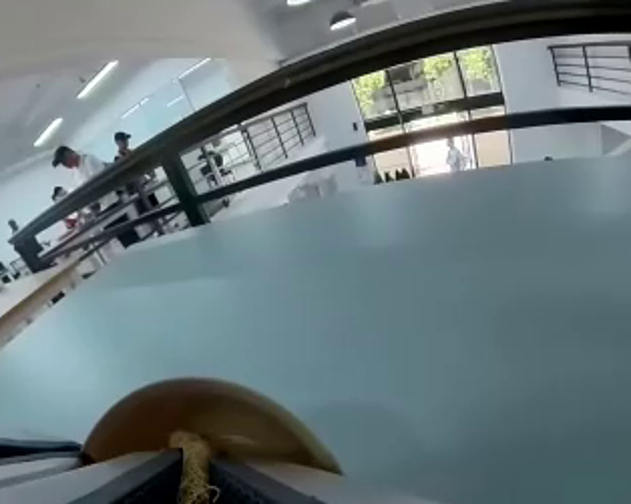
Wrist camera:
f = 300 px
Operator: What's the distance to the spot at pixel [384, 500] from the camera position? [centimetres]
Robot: I'd say 6.7 centimetres.
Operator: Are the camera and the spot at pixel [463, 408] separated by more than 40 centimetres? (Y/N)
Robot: N
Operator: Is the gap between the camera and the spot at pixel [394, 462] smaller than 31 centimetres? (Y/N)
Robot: Y
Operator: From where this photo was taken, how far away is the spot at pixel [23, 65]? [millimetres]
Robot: Around 1567 millimetres.
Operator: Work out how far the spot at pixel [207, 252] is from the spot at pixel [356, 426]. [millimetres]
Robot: Approximately 423 millimetres.
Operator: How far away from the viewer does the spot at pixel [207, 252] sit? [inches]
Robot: 20.4 inches, roughly.
